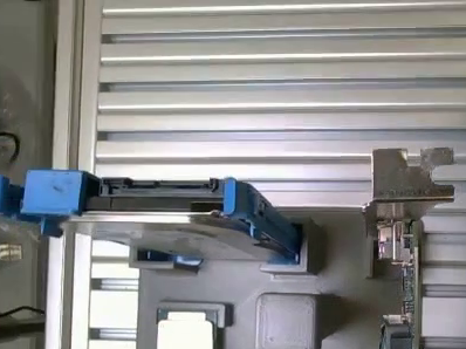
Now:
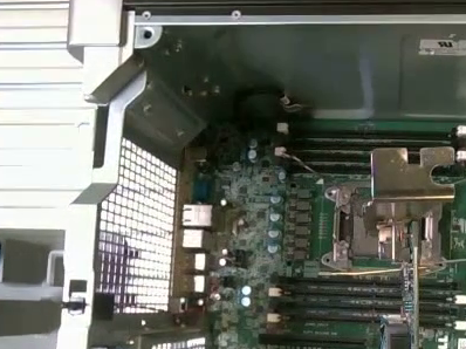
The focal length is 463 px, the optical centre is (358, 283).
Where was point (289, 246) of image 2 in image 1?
out of view
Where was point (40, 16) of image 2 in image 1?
out of view
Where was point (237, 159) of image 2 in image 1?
out of view
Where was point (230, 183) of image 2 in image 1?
out of view
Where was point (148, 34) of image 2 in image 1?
out of view
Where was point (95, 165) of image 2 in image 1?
out of view
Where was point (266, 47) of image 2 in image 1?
out of view
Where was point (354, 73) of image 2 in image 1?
out of view
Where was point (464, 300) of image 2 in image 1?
out of view
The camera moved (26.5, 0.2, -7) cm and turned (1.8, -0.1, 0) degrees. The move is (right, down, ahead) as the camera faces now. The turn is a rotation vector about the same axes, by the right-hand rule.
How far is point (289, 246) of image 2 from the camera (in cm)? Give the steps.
Match in image 1: out of view, so can't triangulate
Estimated depth ≈ 38.8 cm
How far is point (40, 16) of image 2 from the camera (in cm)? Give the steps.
Match in image 1: out of view, so can't triangulate
Estimated depth ≈ 44.4 cm
